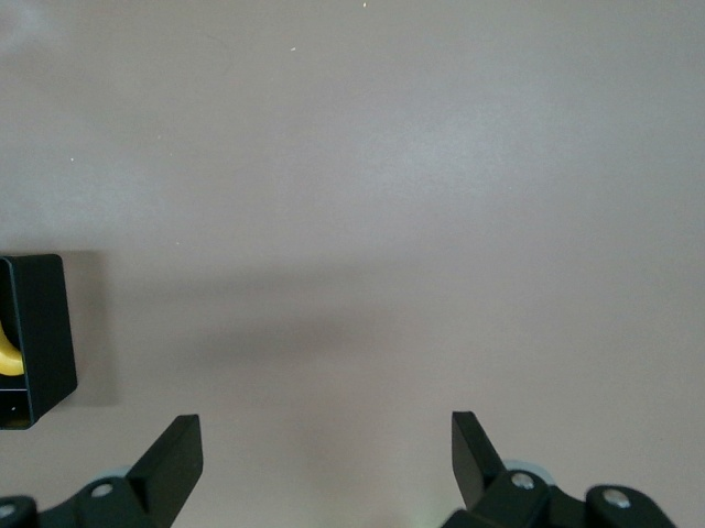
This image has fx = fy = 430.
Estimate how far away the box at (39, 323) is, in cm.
60.4
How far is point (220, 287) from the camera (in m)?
0.641
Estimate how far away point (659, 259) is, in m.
0.597
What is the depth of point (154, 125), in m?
0.611
